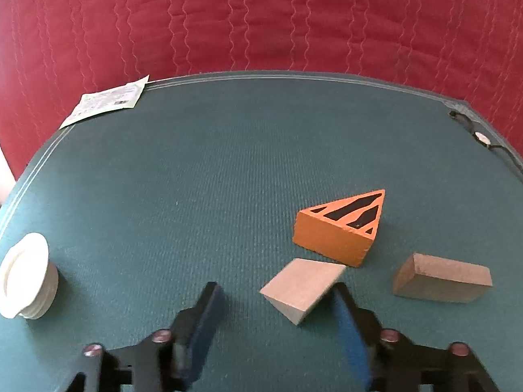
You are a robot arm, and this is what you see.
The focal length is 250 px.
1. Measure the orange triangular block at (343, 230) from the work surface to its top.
~1.2 inches
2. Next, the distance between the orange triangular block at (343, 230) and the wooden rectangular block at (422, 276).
~1.9 inches
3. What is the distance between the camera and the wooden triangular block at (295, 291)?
~4.4 inches
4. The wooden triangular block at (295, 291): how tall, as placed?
~0.8 inches
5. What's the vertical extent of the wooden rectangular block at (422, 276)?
~1.1 inches
